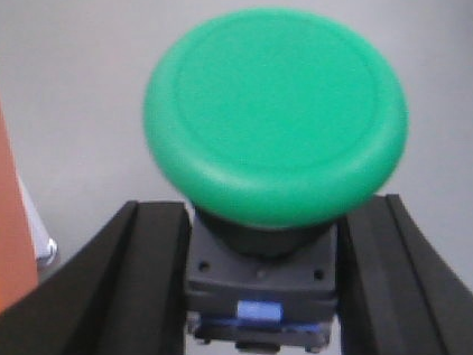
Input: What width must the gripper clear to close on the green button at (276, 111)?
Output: 3.9 centimeters or so.
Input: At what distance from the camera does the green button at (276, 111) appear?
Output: Around 7.8 centimeters.
